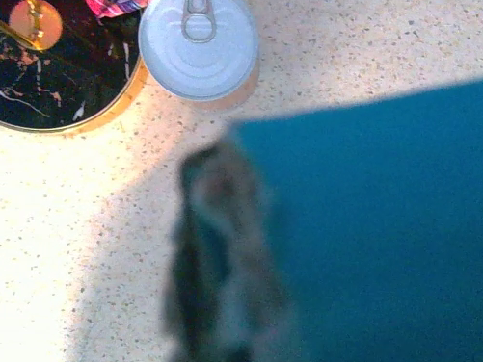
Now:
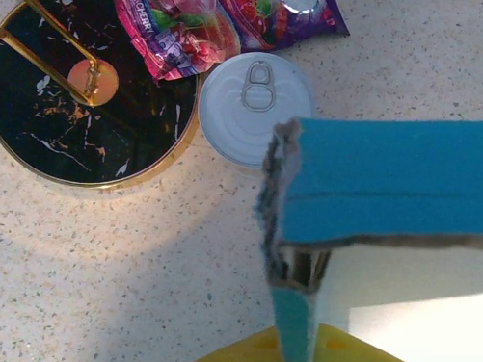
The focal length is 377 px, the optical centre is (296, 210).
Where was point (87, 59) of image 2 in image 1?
[25, 0]
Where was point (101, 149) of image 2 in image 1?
[56, 94]
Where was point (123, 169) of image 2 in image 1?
[80, 113]
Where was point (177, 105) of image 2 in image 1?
[124, 43]
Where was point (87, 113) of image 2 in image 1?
[35, 57]
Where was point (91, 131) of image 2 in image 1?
[42, 76]
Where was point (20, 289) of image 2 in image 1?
[3, 234]
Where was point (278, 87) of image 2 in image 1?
[217, 15]
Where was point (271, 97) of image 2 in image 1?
[211, 27]
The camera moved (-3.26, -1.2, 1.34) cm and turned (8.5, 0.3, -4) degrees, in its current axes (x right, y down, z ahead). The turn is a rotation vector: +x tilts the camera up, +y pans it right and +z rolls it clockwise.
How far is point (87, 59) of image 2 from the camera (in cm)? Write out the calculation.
In image 1: (25, 0)
Lens distortion: small
Without the rotation = (25, 0) rotated by (-8.5, -0.3, 4) degrees = (54, 51)
Shift in x = 54 − 87 = -33 px
Pixels from centre = 54 − 296 = -242 px
Depth = (focal length × move right − pixels from centre × move ahead) / shift = (377 × (-3.26) − (-242) × 1.34) / (-33) = (-1229.02 − (-324.28)) / (-33) = -904.74 / (-33) = 27.4 cm
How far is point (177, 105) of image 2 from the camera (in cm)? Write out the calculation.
In image 1: (124, 43)
Lens distortion: small
Without the rotation = (124, 43) rotated by (-8.5, -0.3, 4) degrees = (141, 95)
Shift in x = 141 − 177 = -36 px
Pixels from centre = 141 − 296 = -155 px
Depth = (focal length × move right − pixels from centre × move ahead) / shift = (377 × (-3.26) − (-155) × 1.34) / (-36) = (-1229.02 − (-207.7)) / (-36) = -1021.32 / (-36) = 28.4 cm
